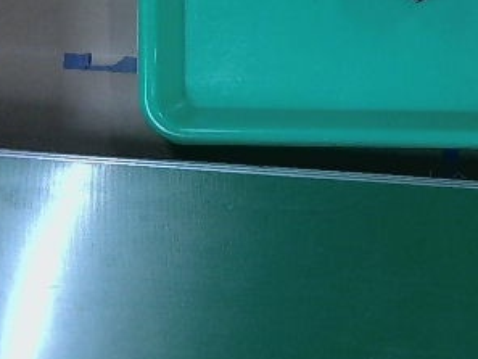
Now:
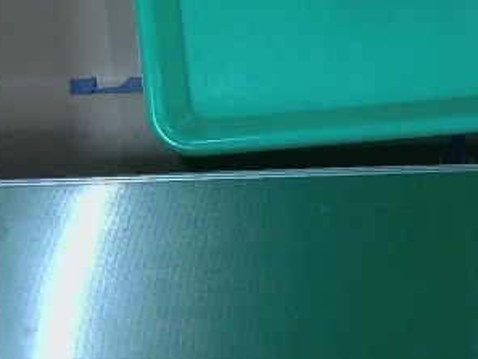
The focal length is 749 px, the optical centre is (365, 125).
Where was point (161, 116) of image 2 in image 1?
[153, 100]
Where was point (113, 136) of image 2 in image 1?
[102, 114]
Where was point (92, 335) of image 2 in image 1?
[60, 315]
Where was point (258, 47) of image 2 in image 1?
[258, 40]
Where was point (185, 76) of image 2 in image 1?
[182, 61]
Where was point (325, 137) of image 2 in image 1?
[318, 138]
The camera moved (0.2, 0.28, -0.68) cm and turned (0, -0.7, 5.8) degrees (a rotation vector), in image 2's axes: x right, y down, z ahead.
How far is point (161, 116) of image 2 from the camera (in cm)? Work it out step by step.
Same point in image 1: (153, 100)
Lens distortion: small
Corrected for the turn = (153, 100) rotated by (0, 0.7, -5.8) degrees = (161, 121)
Shift in y = 121 - 116 = 5 px, too small to triangulate
Estimated depth ≈ 45.8 cm
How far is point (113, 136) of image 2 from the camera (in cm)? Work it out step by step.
Same point in image 1: (102, 114)
Lens distortion: small
Corrected for the turn = (102, 114) rotated by (0, 0.7, -5.8) degrees = (112, 140)
Shift in y = 140 - 136 = 4 px, too small to triangulate
Estimated depth ≈ 48.5 cm
